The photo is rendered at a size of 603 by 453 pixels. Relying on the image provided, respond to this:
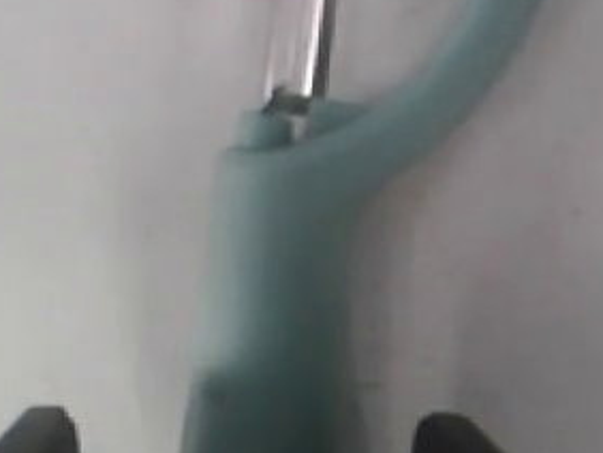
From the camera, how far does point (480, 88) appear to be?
12.6cm

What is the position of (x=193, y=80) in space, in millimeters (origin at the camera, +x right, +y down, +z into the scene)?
(-13, -18, 129)

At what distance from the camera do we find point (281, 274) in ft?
0.40

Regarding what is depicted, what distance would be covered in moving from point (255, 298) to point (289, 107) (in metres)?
0.02

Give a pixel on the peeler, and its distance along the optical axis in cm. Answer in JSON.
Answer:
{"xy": [264, 368], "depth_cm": 12.1}

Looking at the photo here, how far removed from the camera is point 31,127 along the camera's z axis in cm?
13.2

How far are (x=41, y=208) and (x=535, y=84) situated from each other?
63mm

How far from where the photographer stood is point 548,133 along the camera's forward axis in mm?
127

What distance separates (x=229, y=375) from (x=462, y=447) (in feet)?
0.10

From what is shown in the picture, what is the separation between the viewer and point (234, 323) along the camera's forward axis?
12.2cm

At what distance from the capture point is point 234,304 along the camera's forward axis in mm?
123

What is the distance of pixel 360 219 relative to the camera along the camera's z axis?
129mm

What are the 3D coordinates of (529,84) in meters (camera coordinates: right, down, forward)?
(0.027, -0.017, 0.126)

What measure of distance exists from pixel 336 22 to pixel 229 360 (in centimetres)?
4.2

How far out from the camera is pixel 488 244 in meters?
0.13
